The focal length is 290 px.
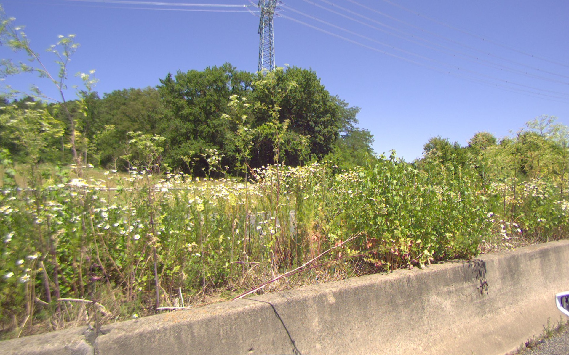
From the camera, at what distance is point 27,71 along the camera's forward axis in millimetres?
2056

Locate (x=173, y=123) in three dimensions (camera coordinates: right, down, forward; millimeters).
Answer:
(-16015, -7694, 41370)

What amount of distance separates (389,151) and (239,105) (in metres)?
1.22

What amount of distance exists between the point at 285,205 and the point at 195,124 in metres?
42.2

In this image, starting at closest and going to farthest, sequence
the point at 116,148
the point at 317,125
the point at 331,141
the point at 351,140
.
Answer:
the point at 317,125
the point at 331,141
the point at 351,140
the point at 116,148

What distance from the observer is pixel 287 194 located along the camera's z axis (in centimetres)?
247

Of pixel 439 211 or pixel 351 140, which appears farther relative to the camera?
pixel 351 140

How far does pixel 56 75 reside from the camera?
201 cm

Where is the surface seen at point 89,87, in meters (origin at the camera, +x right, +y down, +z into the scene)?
(-1.32, -0.60, 1.95)

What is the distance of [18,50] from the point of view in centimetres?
193

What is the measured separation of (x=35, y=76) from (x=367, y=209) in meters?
2.62

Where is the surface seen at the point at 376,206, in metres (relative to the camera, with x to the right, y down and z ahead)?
(0.67, 0.19, 2.17)

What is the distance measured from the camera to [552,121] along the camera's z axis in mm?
4503

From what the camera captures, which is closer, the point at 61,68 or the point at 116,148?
the point at 61,68

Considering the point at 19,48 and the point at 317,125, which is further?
the point at 317,125

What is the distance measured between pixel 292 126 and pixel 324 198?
4391 cm

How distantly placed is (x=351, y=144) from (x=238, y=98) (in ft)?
193

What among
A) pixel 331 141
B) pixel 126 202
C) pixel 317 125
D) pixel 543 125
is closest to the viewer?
pixel 543 125

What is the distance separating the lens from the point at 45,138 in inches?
78.3

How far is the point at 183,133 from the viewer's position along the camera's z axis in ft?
138

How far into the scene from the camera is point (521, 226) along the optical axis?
167 inches

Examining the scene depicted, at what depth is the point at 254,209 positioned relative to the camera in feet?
8.62

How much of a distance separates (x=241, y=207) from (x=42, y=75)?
169 centimetres
